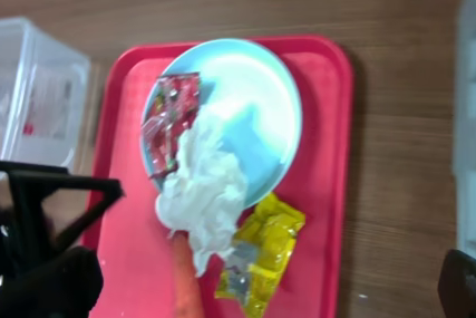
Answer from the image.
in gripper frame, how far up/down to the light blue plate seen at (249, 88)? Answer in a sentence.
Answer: The TCP, moving up or down in the gripper's frame to center on the light blue plate seen at (249, 88), needs to go 4.4 centimetres down.
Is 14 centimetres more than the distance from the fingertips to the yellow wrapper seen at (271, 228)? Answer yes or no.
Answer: no
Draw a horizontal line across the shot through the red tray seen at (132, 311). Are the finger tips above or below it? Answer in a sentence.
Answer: The finger tips appear above the red tray seen at (132, 311) in the shot.
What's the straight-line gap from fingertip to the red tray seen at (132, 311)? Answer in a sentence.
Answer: The red tray is located 37.1 centimetres from the end effector's fingertips.
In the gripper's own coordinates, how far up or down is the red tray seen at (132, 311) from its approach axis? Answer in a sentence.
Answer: In the tool frame, the vertical correction needed to align with the red tray seen at (132, 311) is 27.1 centimetres down.
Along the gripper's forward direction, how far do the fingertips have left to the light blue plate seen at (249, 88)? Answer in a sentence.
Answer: The fingertips would come level with the light blue plate after a forward move of 29.3 centimetres.
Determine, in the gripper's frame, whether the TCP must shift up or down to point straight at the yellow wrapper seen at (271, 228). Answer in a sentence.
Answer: In the gripper's own frame, pointing straight at the yellow wrapper seen at (271, 228) requires the gripper to move down.
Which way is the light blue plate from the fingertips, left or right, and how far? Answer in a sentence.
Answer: The TCP must translate sideways to align with the light blue plate, by 2.0 centimetres to the left.
